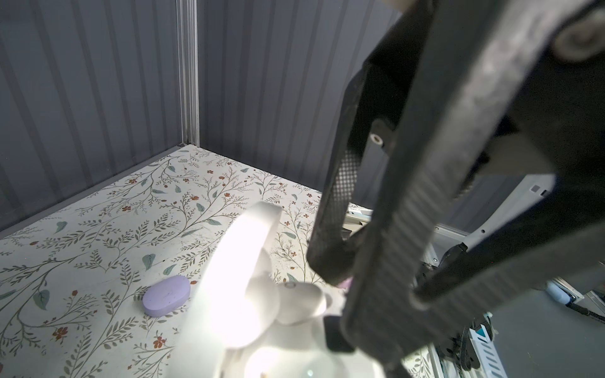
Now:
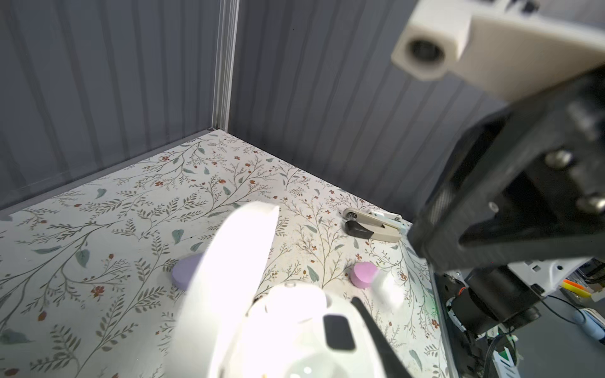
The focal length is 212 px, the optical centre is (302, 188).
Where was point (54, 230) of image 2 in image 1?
[7, 274]
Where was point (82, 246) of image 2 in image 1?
[41, 286]
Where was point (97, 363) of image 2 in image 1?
out of view
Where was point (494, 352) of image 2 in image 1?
[471, 330]
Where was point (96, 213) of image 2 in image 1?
[56, 249]
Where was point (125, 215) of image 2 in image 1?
[89, 247]
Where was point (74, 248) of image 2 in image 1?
[31, 290]
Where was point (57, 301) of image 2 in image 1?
[14, 350]
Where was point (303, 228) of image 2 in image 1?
[281, 236]
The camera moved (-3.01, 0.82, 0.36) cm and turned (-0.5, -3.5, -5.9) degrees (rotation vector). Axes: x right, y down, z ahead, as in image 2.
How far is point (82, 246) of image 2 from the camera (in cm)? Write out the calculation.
Same point in image 1: (41, 286)
Lens distortion: small
With the camera's turn undone = (41, 286) rotated by (0.5, 3.5, 5.9) degrees = (64, 252)
Shift in x = 64 - 82 = -18 px
Pixels from centre = 64 - 302 = -238 px
Depth = (focal length * move right - pixels from centre * move ahead) / shift = (212 * (-3.01) - (-238) * 0.36) / (-18) = (-638.12 - (-85.68)) / (-18) = -552.44 / (-18) = 30.7 cm
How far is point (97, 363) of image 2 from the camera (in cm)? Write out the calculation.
Same point in image 1: out of view, so can't triangulate
Depth by eye ≈ 23.1 cm
